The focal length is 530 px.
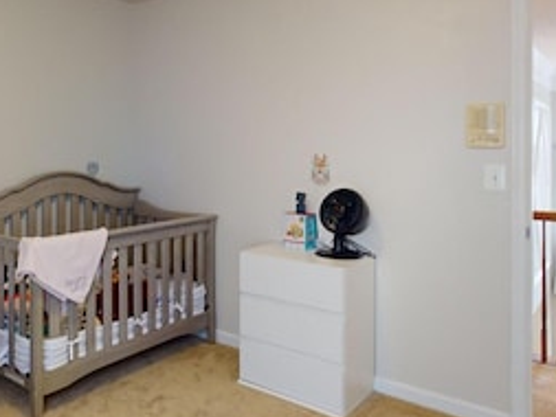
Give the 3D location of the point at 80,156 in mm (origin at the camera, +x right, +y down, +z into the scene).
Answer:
(-1325, -341, 3351)

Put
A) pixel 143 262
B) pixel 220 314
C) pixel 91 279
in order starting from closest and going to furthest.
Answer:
pixel 91 279 → pixel 143 262 → pixel 220 314

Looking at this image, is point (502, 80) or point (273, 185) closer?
point (502, 80)

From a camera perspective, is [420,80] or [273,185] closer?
[420,80]

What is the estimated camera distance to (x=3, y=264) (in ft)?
7.99

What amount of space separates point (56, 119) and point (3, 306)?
1.26m

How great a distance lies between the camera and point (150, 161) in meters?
3.72

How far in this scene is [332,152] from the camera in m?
3.03

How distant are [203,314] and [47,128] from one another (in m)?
1.53

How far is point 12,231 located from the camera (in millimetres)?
2873

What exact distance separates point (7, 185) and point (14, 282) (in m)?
0.77

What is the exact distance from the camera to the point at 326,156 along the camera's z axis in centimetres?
305

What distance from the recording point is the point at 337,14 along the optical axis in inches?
115

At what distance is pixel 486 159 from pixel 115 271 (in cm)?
189

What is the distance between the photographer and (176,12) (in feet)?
11.3

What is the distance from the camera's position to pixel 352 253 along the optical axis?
290 cm

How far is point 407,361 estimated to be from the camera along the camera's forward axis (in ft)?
9.70

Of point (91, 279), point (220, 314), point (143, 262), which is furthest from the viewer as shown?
point (220, 314)

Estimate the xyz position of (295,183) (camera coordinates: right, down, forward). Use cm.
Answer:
(7, -16, 318)

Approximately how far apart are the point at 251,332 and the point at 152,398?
604mm

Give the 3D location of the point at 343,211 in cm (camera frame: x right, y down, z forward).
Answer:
(30, 0, 287)

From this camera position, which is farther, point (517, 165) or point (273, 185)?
point (273, 185)

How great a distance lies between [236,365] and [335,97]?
161cm
